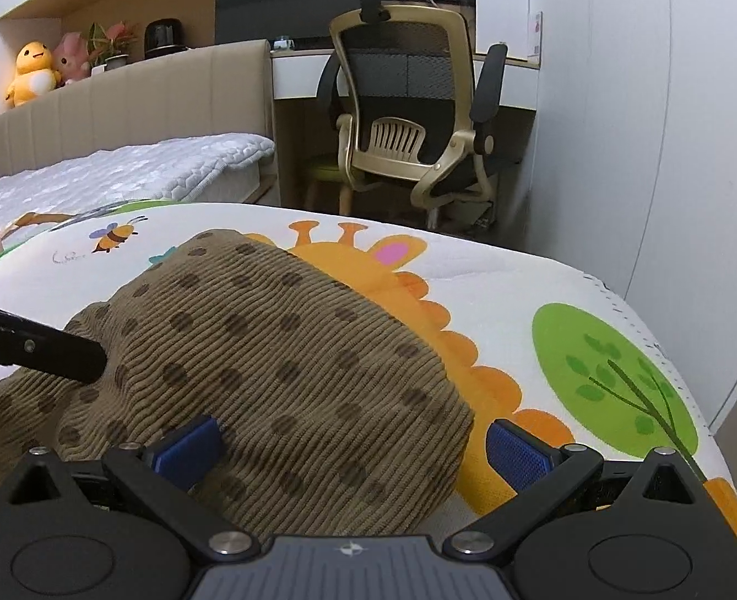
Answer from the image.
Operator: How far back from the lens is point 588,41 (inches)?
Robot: Estimated at 32.5 inches.
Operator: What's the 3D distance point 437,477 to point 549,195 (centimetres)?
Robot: Roughly 131.3 centimetres.
